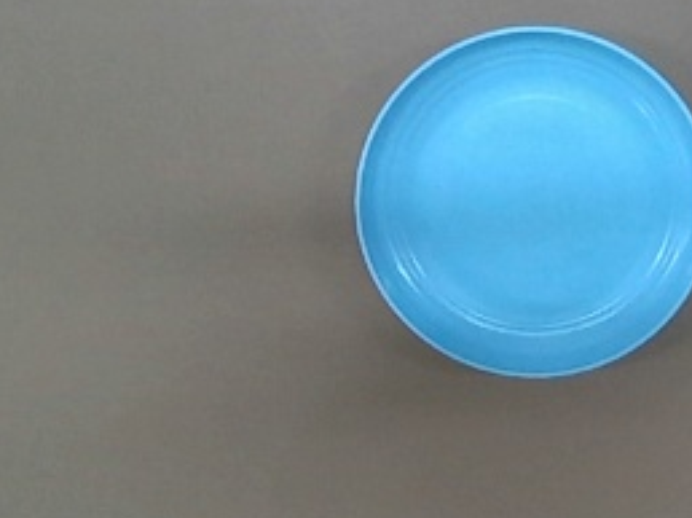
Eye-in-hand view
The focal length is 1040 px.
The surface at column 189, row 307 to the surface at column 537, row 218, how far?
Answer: That's roughly 20.9 centimetres.
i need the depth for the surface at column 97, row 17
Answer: It's about 59.8 centimetres away.
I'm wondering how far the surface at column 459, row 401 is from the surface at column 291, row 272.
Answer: About 12.4 centimetres, straight-line.
